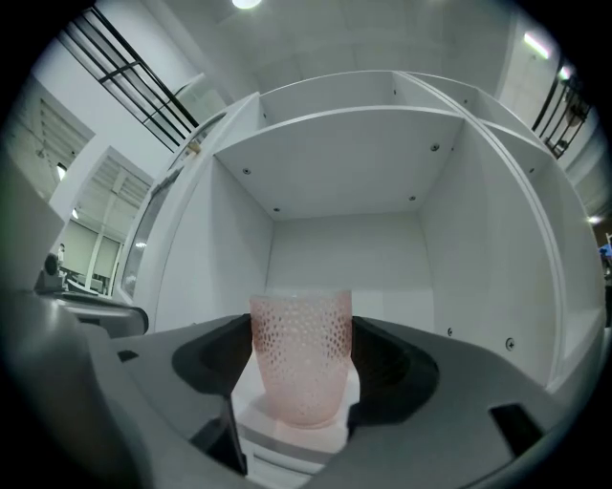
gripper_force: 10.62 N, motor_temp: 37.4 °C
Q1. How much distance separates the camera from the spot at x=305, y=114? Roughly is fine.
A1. 363 mm

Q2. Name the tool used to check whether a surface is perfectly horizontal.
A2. A spirit level

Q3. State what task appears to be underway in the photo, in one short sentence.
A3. The gripper seems to be picking up or placing a cup on a white shelf.

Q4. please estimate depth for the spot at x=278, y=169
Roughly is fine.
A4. 236 mm

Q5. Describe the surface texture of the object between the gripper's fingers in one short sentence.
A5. It is covered in a dimpled, pebble-like pattern.

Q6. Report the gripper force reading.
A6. 10.62 N

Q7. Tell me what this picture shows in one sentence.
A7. A fisheye view shows a gripper around a translucent pink cup in a white shelving unit, inside a bright room with a high ceiling.

